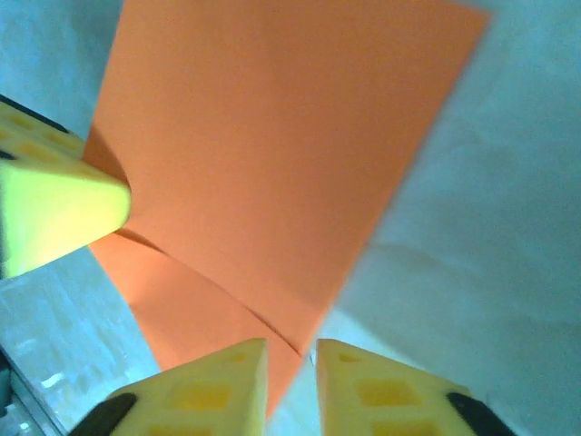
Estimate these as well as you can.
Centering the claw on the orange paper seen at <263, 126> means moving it 0.008 m left and 0.052 m up.
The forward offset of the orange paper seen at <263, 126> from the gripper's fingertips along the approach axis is 0.037 m.
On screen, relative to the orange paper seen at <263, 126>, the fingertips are lower.
